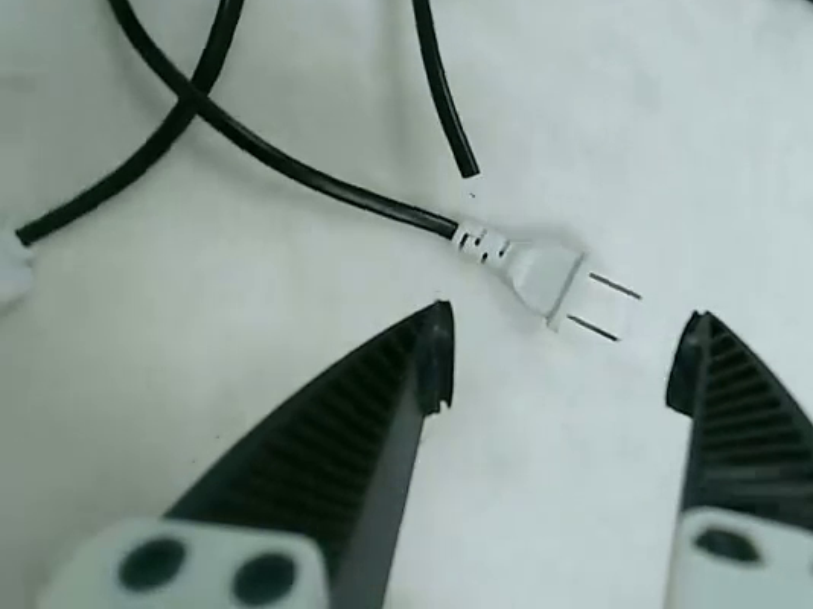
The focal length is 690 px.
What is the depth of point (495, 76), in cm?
18.4
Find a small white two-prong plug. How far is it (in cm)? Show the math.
Location: (550, 274)
Opposite edges: (489, 227), (622, 333)
Span in the image = sqrt((622 - 489)**2 + (333 - 227)**2) = 170 px
Actual span ~ 5.0 cm
Distance from the camera = focal length * actual span / span in the image = 690 * 5.0 / 170 = 20.3 cm
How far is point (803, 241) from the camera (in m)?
0.192
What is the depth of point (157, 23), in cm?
18.3
